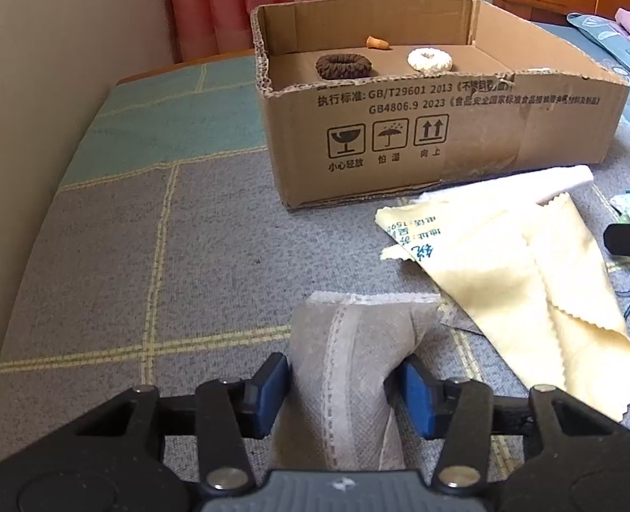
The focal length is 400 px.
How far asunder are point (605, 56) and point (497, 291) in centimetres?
111.6

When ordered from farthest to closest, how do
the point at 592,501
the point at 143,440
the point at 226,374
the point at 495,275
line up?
the point at 226,374, the point at 495,275, the point at 143,440, the point at 592,501

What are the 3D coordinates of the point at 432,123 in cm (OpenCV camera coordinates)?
(6.3, -7.2, 19.9)

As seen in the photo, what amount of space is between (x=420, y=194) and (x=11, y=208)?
29.0 cm

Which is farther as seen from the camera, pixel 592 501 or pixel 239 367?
pixel 239 367

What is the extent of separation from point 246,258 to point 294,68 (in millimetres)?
227

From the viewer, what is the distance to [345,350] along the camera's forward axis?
127mm

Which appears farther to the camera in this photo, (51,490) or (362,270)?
(362,270)

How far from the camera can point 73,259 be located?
0.728ft

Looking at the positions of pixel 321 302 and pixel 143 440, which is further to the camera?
pixel 321 302

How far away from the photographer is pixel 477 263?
149 mm

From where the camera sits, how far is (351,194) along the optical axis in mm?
228

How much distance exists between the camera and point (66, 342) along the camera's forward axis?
7.16 inches

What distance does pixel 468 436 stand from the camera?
0.228 ft

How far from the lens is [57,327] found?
0.19m

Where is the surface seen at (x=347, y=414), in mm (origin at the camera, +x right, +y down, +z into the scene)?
(10, 49, 116)

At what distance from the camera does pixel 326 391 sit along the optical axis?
0.394ft

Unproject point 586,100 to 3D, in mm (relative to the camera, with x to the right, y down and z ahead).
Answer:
(173, -104, 197)

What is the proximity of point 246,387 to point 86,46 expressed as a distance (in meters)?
0.43

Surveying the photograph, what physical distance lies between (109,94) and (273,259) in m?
0.34

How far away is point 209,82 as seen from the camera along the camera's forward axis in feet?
1.22

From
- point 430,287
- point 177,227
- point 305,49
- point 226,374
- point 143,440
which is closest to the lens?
point 143,440

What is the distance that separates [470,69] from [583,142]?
0.16 meters
